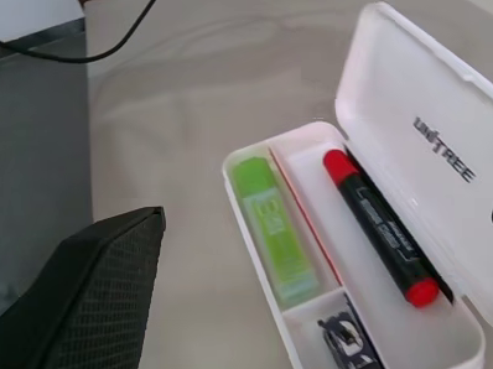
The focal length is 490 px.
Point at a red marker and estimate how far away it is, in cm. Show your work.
Position in the image: (399, 251)
Edge pixels: (367, 234), (395, 217)
Size in pixels = sqrt((395 - 367)**2 + (234 - 217)**2) = 33 px
True size ~ 1.8 cm
Depth = focal length * true size / size in pixels = 490 * 1.8 / 33 = 26.7 cm
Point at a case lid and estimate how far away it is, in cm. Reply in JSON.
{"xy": [440, 140], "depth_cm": 25.0}
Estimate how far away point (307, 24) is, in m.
0.488
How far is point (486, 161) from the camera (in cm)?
21.9
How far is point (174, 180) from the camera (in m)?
0.358
